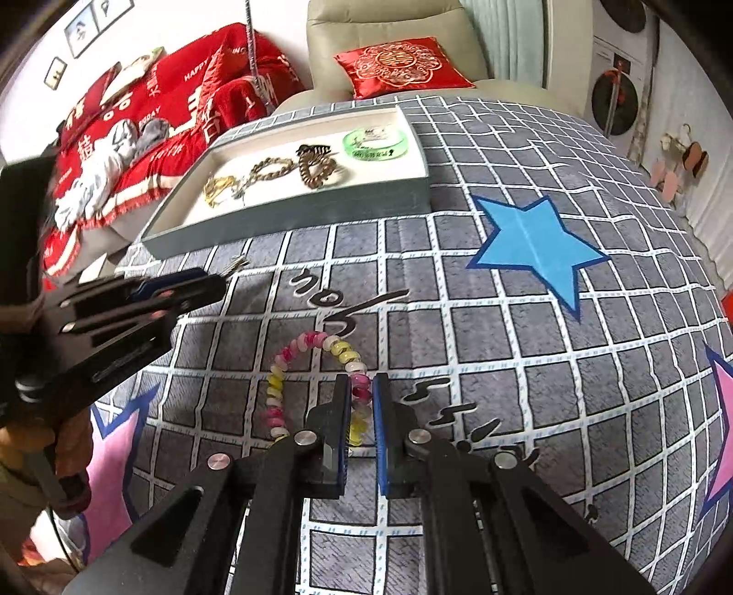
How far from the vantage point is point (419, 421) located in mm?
134

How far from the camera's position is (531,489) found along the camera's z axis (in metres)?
0.052

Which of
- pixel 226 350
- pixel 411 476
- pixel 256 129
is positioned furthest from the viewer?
pixel 256 129

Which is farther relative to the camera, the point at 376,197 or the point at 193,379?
the point at 376,197

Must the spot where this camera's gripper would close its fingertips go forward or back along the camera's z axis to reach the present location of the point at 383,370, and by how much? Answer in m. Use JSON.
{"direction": "forward", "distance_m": 0.024}

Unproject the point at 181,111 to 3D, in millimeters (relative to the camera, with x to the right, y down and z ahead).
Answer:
(-975, -1105, 1012)

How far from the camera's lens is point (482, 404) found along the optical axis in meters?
0.133

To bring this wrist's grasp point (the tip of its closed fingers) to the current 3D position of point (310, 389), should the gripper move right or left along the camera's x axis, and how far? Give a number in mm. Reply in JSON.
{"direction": "left", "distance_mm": 28}

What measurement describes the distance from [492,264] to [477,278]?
0.059 feet

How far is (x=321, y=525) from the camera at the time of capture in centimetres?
11.1

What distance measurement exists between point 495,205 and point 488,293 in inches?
3.82

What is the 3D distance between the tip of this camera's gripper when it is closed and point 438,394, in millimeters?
43

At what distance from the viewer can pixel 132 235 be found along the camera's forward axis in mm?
1077

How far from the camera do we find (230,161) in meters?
0.350

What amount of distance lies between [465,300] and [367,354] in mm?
69

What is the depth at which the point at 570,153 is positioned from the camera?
25.1cm

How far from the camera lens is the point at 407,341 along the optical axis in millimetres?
159

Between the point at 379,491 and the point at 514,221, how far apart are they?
8.49 inches

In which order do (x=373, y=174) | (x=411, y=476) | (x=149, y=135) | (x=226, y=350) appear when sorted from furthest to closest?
(x=149, y=135)
(x=373, y=174)
(x=226, y=350)
(x=411, y=476)

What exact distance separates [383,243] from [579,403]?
0.171m

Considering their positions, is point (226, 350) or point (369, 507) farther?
point (226, 350)

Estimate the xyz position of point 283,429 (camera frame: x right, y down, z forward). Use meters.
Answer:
(-0.040, 0.063, 0.139)

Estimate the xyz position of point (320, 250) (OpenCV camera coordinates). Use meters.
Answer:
(-0.030, -0.047, 0.210)

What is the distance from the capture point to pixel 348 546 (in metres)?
0.103

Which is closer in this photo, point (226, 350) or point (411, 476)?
point (411, 476)

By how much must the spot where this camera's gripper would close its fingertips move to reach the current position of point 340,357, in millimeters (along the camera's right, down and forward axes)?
(-11, -13, 19)

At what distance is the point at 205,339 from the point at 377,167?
225mm
